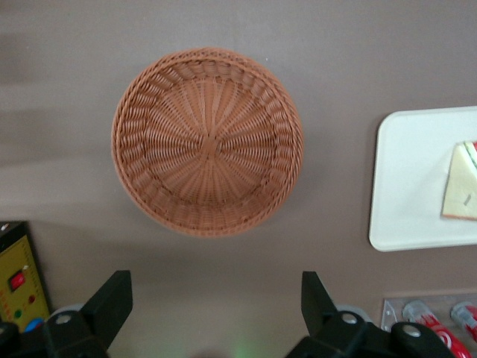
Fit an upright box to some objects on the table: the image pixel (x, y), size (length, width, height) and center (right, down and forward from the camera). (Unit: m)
1. brown wicker basket: [207, 142]; [0.285, 0.283, 0.057]; [-0.049, -0.049, 0.471] m

